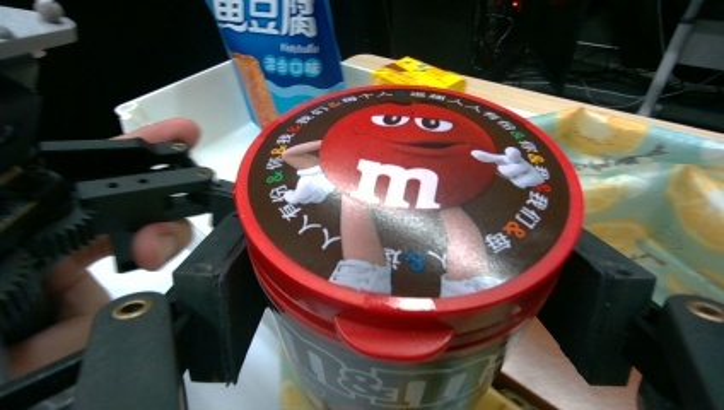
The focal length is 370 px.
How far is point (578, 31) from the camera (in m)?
1.363
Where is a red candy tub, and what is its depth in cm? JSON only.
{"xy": [408, 192], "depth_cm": 6.9}
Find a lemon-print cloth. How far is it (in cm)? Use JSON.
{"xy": [649, 168], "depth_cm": 18.9}
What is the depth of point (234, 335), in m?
0.074
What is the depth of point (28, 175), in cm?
12.0
